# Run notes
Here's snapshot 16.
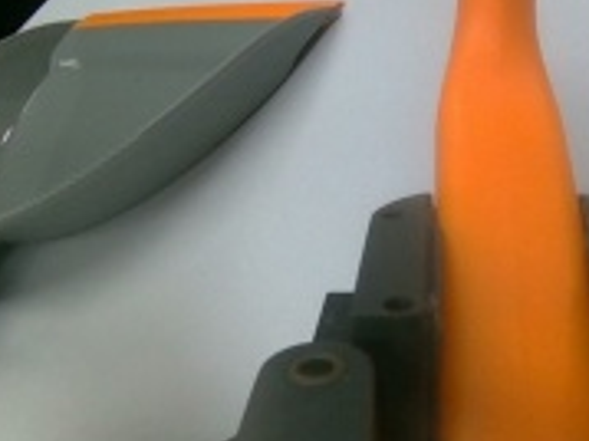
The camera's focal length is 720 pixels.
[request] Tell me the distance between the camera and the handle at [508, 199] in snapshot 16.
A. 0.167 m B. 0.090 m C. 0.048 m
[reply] B. 0.090 m
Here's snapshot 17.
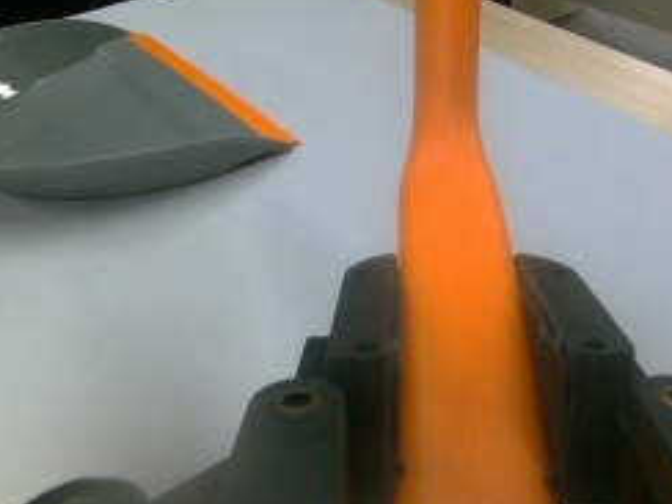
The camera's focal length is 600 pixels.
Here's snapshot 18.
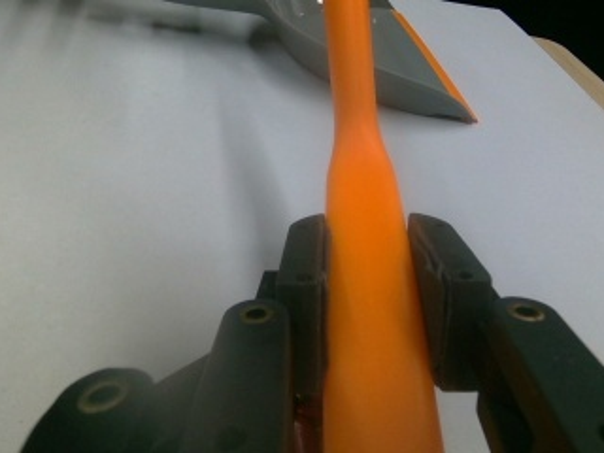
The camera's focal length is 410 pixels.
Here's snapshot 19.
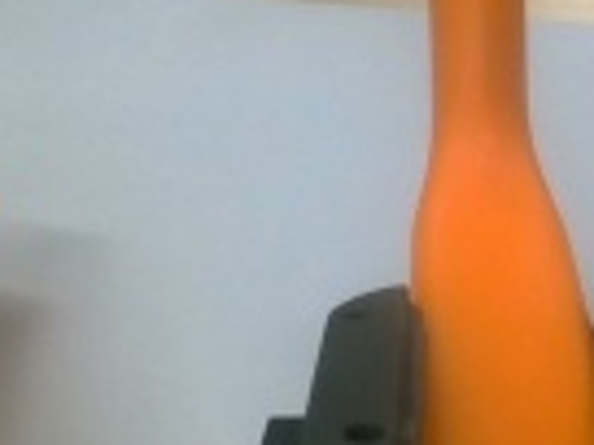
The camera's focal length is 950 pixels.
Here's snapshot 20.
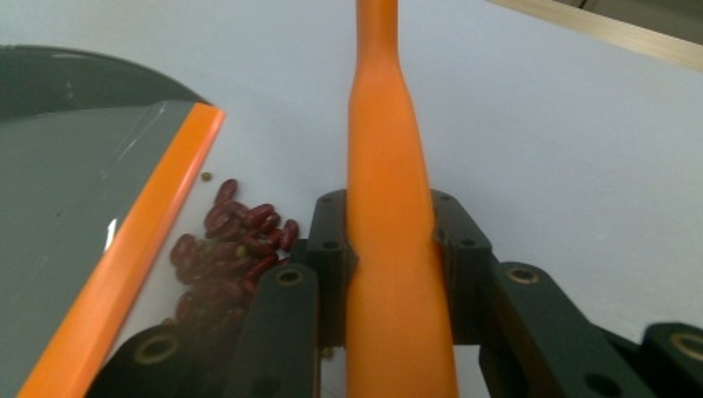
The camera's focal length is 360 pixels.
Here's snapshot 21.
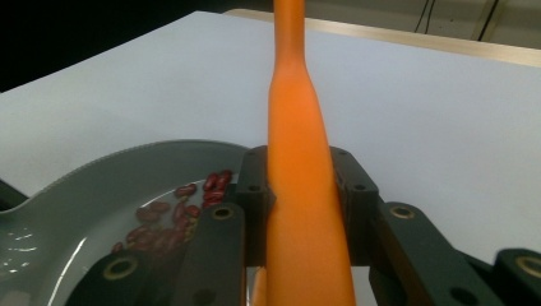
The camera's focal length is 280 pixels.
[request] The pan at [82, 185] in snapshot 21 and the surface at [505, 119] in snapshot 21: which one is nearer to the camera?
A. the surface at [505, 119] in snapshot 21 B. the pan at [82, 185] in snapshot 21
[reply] B. the pan at [82, 185] in snapshot 21
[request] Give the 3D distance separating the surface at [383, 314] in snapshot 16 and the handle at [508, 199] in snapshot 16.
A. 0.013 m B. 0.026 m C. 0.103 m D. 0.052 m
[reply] B. 0.026 m
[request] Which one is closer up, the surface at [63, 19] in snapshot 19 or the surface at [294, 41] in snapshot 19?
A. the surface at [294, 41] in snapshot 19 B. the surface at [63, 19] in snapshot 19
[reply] A. the surface at [294, 41] in snapshot 19
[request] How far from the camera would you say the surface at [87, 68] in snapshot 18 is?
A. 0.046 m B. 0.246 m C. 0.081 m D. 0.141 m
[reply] B. 0.246 m
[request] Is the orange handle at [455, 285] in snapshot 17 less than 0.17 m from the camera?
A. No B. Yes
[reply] B. Yes
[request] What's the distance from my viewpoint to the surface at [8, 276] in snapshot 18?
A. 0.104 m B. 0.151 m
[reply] B. 0.151 m
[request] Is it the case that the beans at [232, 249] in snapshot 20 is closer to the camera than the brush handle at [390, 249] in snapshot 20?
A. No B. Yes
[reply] A. No
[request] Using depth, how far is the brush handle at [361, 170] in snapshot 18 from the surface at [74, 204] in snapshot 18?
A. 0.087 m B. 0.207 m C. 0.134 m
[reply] C. 0.134 m
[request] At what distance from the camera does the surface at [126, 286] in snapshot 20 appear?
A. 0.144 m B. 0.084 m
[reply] A. 0.144 m
